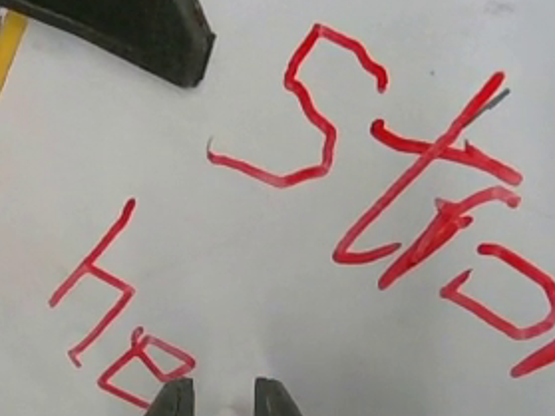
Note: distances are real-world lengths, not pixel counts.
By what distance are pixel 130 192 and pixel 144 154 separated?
0.011 m

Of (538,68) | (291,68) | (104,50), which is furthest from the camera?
(104,50)

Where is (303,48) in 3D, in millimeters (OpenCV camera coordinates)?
(5, -31, 160)

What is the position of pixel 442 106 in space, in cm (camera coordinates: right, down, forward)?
(3.1, -1.9, 15.0)

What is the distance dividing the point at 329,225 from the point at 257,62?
37 millimetres

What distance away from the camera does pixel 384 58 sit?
0.502ft

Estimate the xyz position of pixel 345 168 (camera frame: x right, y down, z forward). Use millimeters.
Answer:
(14, -8, 163)

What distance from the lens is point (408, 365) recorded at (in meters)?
0.168

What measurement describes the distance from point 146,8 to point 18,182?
68 mm

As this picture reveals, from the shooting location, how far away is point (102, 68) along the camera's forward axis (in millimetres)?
186

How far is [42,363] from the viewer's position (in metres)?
0.224

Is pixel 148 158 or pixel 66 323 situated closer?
pixel 148 158

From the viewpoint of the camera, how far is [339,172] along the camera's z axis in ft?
0.536

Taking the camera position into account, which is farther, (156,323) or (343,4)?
(156,323)

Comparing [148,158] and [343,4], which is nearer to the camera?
[343,4]

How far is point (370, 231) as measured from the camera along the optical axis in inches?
6.46

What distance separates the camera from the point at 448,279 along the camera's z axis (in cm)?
15.9

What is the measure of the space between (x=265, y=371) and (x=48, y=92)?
8.7cm

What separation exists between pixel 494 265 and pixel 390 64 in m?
0.043

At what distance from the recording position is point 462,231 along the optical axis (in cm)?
15.5

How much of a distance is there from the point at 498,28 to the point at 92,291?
122 millimetres

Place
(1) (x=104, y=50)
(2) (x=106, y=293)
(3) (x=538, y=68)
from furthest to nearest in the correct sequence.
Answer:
(2) (x=106, y=293)
(1) (x=104, y=50)
(3) (x=538, y=68)

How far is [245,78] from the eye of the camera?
0.551 feet
